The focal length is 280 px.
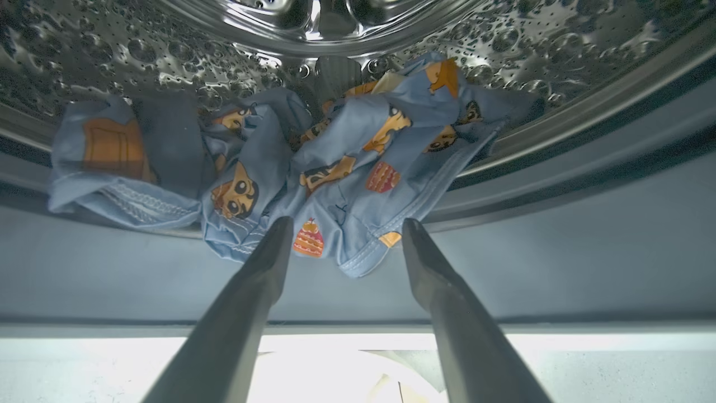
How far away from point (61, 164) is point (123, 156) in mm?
27

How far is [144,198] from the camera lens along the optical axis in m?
0.159

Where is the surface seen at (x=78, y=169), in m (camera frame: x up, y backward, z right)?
(0.013, -0.139, -0.146)

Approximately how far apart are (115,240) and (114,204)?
28mm

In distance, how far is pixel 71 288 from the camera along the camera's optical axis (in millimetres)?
147

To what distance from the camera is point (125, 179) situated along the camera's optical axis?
0.492 ft

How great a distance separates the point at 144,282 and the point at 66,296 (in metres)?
0.037

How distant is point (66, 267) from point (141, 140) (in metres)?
0.082

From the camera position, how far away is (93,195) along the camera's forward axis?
0.148 metres

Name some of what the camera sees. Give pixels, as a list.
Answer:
- grey gasket [560, 251]
- perforated drum [168, 56]
- clothes [335, 167]

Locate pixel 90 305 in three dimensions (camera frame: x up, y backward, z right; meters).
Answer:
(-0.063, -0.150, -0.151)

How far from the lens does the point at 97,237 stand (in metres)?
0.160

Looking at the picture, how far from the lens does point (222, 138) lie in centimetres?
19.1

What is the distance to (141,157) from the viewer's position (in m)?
0.161

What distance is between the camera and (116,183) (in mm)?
149
